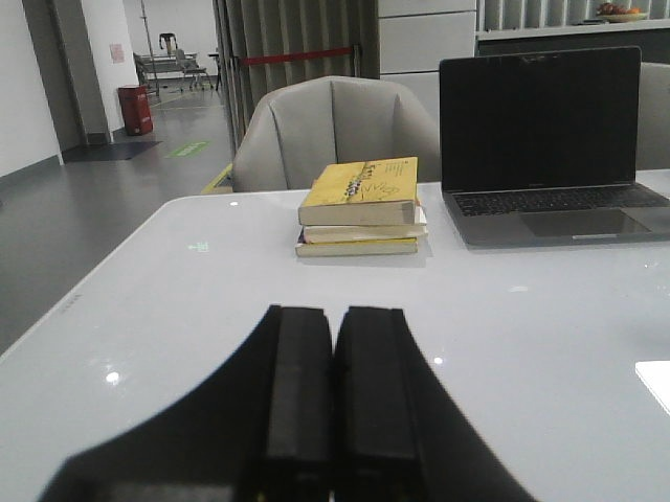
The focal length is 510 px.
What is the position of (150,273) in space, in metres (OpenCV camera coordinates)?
(-0.228, 0.054, 0.639)

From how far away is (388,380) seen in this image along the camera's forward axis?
8.8 centimetres

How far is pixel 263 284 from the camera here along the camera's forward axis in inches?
23.05

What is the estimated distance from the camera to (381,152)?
1.159 m

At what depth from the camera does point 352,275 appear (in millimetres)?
591

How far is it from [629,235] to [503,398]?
356 millimetres

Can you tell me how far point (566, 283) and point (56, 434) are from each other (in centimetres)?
48.0

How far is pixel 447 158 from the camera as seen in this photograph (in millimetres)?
800

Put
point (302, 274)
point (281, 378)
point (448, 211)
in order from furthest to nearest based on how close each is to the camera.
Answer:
point (448, 211) > point (302, 274) > point (281, 378)

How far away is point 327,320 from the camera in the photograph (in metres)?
0.111

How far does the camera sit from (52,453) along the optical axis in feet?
1.193

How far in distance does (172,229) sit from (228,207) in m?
0.109

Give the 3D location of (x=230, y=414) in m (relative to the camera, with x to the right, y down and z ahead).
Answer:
(-0.015, 0.027, 0.075)

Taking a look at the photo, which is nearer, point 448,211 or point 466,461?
point 466,461

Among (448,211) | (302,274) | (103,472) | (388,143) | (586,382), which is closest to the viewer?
(103,472)

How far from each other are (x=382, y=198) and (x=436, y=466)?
562 mm

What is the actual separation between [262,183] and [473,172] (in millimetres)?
410

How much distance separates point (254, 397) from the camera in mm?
80

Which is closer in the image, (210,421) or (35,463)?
(210,421)

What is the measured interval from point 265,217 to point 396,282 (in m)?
0.302

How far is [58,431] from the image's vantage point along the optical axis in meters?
0.385

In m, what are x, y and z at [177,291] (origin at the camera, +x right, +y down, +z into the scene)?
(-0.179, 0.070, 0.587)

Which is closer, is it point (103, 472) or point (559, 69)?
point (103, 472)
